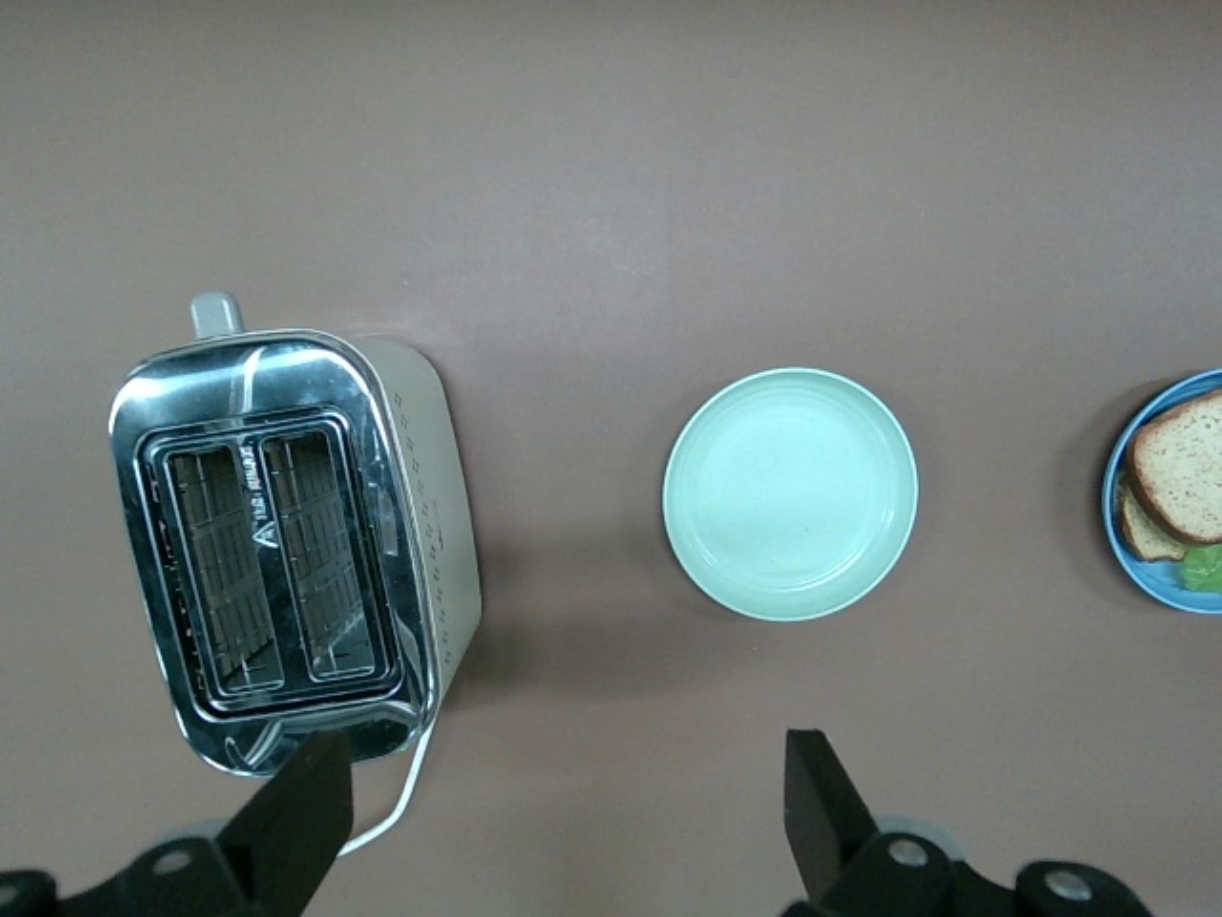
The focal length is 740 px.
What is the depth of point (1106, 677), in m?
0.62
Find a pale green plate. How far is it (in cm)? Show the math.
Location: (791, 472)
Edges: (663, 494), (917, 494)
Size in pixels = 917 - 663 = 254 px
True size ~ 19.9 cm
Distance from the camera = focal length * true size / size in pixels = 740 * 19.9 / 254 = 58.0 cm
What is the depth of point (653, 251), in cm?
56.5
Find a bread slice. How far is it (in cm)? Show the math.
Location: (1177, 447)
Edges: (1174, 409), (1174, 535)
Size in pixels = 535 - 409 = 126 px
True size ~ 9.8 cm
Distance from the camera = focal length * true size / size in pixels = 740 * 9.8 / 126 = 57.6 cm
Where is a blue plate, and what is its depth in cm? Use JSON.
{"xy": [1156, 577], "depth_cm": 59.9}
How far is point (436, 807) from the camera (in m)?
0.62
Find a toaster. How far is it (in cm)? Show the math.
Location: (294, 488)
Edges: (134, 557), (464, 491)
Size in pixels = sqrt((464 - 134)**2 + (557 - 491)**2) = 337 px
True size ~ 20.8 cm
Distance from the camera = focal length * true size / size in pixels = 740 * 20.8 / 337 = 45.7 cm
